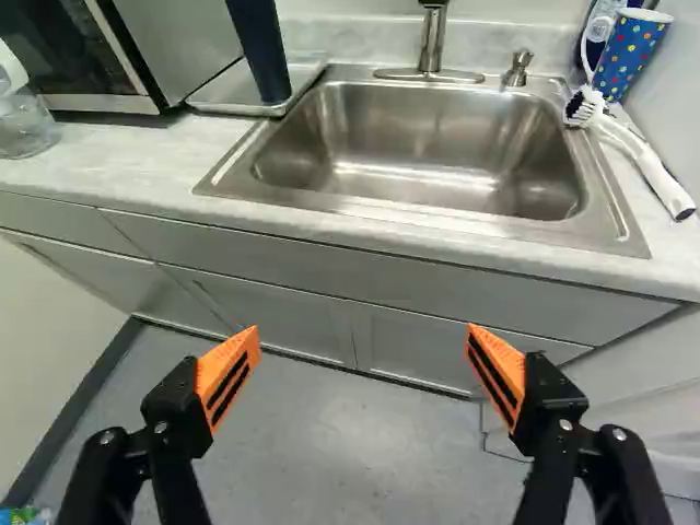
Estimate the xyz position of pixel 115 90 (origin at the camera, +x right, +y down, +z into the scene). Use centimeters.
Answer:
(-45.7, -34.1, 47.4)

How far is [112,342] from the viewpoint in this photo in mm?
1103

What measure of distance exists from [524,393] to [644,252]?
333 mm

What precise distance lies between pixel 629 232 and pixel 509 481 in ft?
3.07

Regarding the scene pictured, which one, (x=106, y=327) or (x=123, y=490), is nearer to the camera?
(x=123, y=490)

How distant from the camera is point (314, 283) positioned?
485 mm

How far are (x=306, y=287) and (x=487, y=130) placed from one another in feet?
1.84

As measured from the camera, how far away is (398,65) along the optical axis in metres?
0.67

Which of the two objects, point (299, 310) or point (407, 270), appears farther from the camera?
point (299, 310)

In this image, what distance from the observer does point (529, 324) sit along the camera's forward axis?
1.418ft

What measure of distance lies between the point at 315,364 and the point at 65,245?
2.762 ft

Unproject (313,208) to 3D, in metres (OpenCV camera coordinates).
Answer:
(-0.067, -0.091, 0.374)

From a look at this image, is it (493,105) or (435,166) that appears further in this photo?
(435,166)

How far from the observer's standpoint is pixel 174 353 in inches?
44.33

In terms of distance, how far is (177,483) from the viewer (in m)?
0.09

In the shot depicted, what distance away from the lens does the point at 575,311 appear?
14.70 inches

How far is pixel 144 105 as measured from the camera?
48.5 centimetres
